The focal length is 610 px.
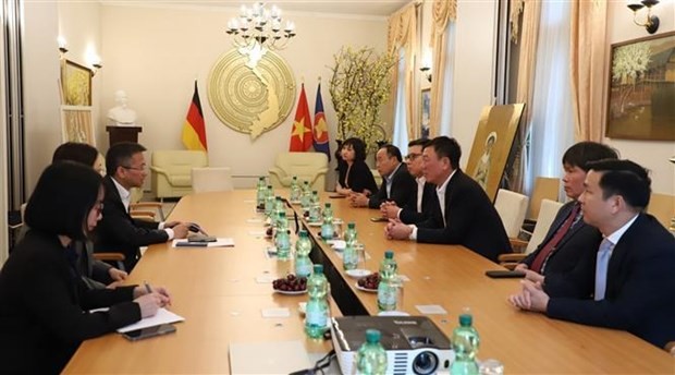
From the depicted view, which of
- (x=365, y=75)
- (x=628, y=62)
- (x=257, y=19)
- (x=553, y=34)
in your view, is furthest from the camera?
(x=365, y=75)

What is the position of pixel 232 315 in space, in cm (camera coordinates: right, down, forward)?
(-37, 45, 217)

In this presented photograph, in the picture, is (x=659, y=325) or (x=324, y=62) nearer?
(x=659, y=325)

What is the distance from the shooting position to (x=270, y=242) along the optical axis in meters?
3.59

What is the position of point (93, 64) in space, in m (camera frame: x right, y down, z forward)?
(-3.85, -1.93, 9.65)

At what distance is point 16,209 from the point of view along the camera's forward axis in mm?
6023

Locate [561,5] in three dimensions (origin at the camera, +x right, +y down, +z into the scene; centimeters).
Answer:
(207, -168, 566)

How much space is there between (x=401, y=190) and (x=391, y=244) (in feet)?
5.71

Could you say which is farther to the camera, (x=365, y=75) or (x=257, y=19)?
(x=365, y=75)

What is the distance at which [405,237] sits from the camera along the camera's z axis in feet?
12.0

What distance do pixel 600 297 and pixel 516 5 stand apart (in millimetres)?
4761

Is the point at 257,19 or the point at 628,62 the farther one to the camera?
the point at 257,19

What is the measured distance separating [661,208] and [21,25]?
5.90 meters

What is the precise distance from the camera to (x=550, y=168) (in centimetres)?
580

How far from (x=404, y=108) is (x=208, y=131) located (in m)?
3.46

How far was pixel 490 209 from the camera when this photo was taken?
372 cm

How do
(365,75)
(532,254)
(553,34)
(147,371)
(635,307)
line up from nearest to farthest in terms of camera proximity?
(147,371) < (635,307) < (532,254) < (553,34) < (365,75)

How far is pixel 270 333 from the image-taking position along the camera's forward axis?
1.98m

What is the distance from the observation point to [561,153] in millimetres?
5605

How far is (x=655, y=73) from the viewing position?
4.34 metres

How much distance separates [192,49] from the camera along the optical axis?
10602 mm

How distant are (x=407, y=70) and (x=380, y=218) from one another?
569 cm

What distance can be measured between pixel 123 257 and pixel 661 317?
277cm
